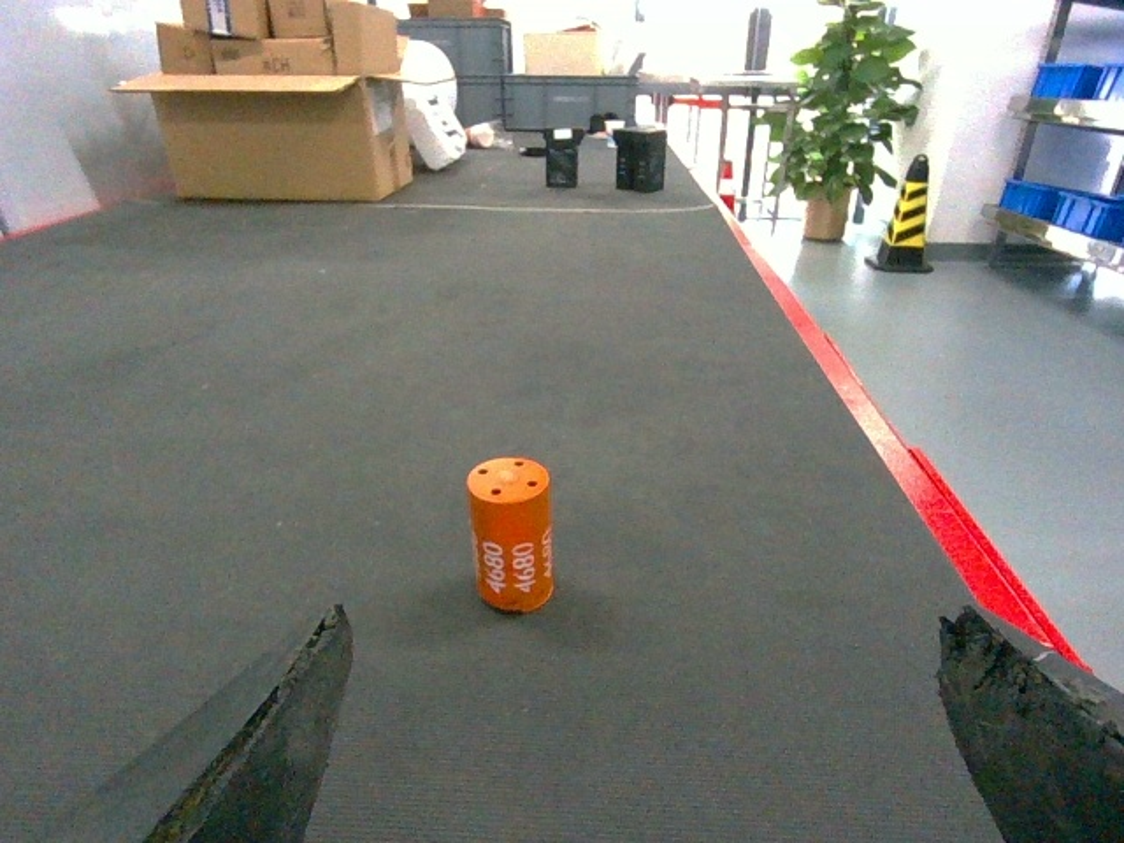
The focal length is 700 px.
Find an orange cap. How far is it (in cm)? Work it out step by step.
Location: (510, 487)
Endpoints: (507, 457), (514, 610)
Span in the image = √((514 - 507)² + (610 - 457)²) = 153 px
Real span ≈ 8.5 cm
Depth = focal length · real span / span in the image = 700 · 8.5 / 153 = 38.9 cm
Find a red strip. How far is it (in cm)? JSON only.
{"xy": [993, 580], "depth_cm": 42.2}
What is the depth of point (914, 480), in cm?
51.9
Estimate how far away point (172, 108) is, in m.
1.424
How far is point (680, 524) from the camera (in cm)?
47.2
